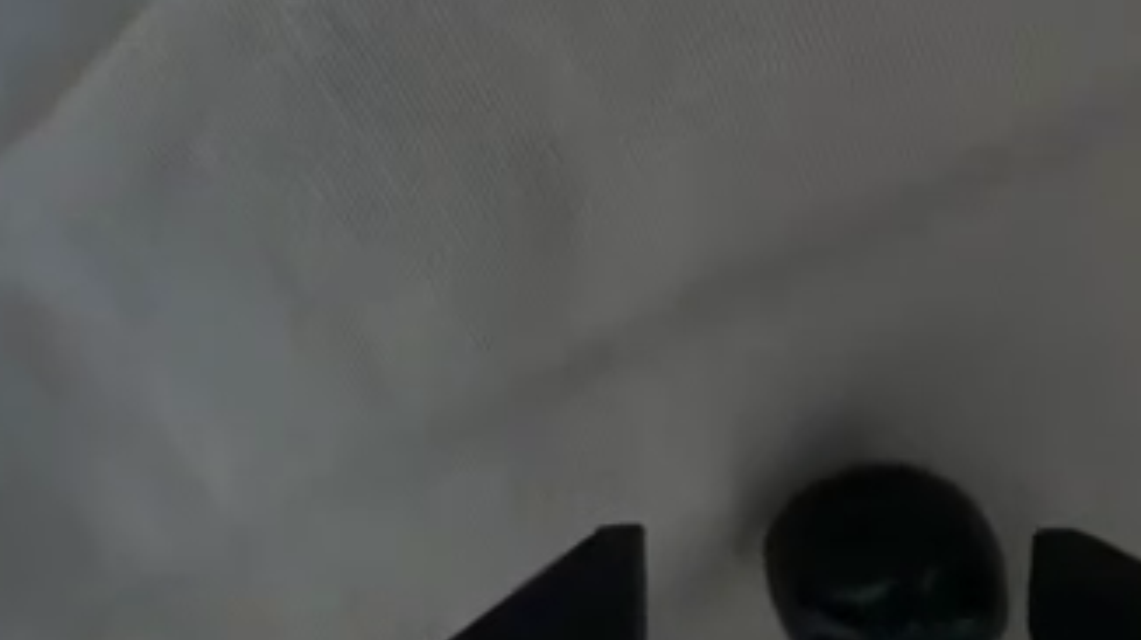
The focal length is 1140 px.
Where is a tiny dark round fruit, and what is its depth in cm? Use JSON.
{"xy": [887, 582], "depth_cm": 11.0}
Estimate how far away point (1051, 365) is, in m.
0.12
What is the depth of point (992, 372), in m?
0.12
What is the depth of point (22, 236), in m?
0.10
